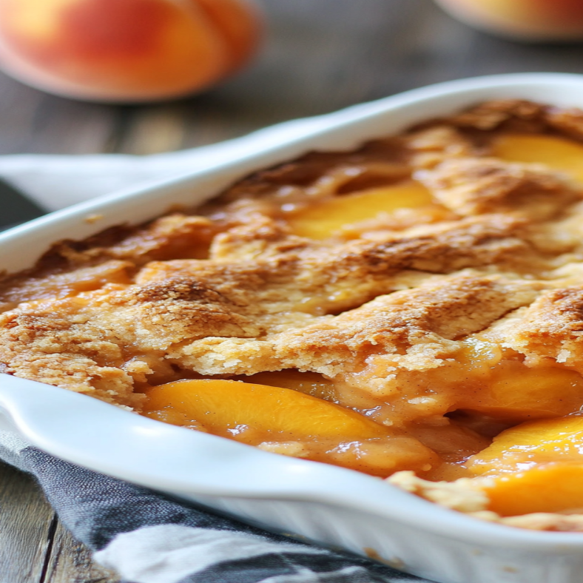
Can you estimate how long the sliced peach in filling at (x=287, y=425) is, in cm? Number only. 6.5
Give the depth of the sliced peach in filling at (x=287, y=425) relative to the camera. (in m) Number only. 0.320
